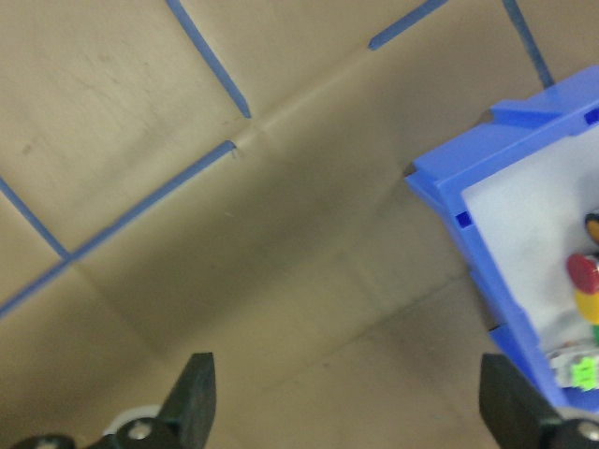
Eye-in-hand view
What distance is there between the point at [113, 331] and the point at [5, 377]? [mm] approximately 143 millimeters
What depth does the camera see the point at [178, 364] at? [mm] approximately 470 millimeters
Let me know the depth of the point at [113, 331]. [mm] approximately 460 millimeters
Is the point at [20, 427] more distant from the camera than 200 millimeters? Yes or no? yes
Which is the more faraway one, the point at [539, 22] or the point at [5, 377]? the point at [5, 377]
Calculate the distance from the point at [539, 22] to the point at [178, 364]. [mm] approximately 479 millimeters
